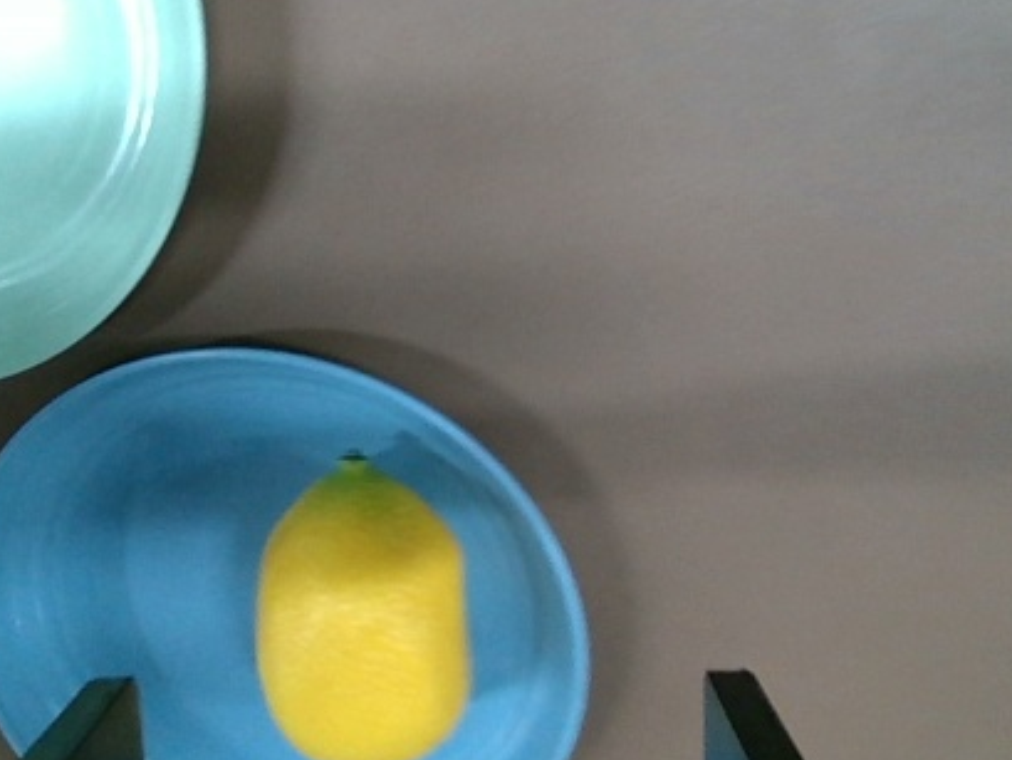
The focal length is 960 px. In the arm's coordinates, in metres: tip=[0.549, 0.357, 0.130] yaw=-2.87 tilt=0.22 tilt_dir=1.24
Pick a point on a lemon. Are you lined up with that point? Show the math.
Lemon: at (364, 649)
Spot straight below the gripper: (503, 408)
Offset right in the image ≈ -0.031 m
Offset up in the image ≈ -0.047 m
Image right, in the arm's axes = (cos(yaw), sin(yaw)) = (cos(-2.87), sin(-2.87)) = (-0.963, -0.268)
Image up, in the arm's axes = (-sin(yaw), cos(yaw)) = (0.268, -0.963)
Move = offset right · image right + offset up · image up = -0.031 · (-0.963, -0.268) + (-0.047) · (0.268, -0.963) = (0.017, 0.054) m
Goal = tip + move = (0.549, 0.357) + (0.017, 0.054) = (0.566, 0.411) m
Distance to move = √(0.017² + 0.054²) = 0.057 m
Lined up (within 0.02 m)? 0.057 ≥ 0.02, so no
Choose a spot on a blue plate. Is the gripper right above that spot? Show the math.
Blue plate: at (127, 508)
Spot straight below the gripper: (503, 408)
Offset right in the image ≈ -0.119 m
Offset up in the image ≈ -0.035 m
Image right, in the arm's axes = (cos(yaw), sin(yaw)) = (cos(-2.87), sin(-2.87)) = (-0.963, -0.268)
Image up, in the arm's axes = (-sin(yaw), cos(yaw)) = (0.268, -0.963)
Move = offset right · image right + offset up · image up = -0.119 · (-0.963, -0.268) + (-0.035) · (0.268, -0.963) = (0.105, 0.066) m
Goal = tip + move = (0.549, 0.357) + (0.105, 0.066) = (0.654, 0.423) m
Distance to move = √(0.105² + 0.066²) = 0.124 m
Lined up (within 0.02 m)? 0.124 ≥ 0.02, so no
